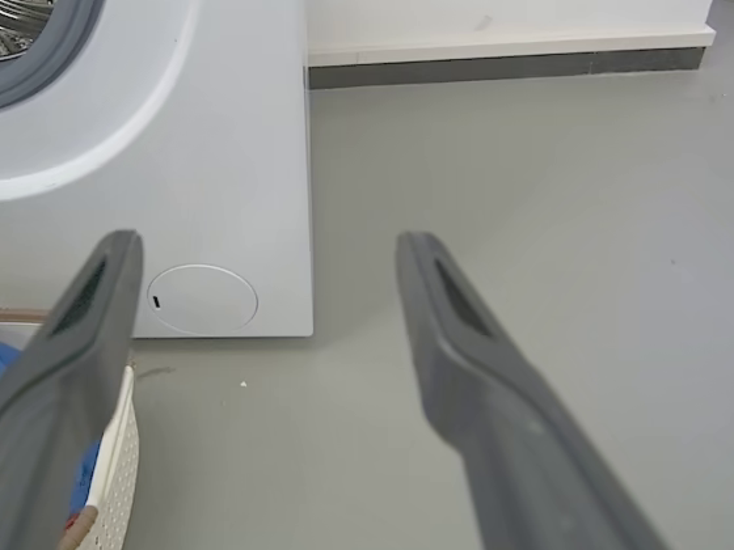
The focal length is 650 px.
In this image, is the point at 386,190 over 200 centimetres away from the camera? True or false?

false

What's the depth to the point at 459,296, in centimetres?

approximately 9.9 centimetres

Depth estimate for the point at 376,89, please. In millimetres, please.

approximately 1160 millimetres

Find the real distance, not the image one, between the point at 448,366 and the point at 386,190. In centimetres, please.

approximately 87.4 centimetres

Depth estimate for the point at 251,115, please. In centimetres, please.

approximately 50.5 centimetres

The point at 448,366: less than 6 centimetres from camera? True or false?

false

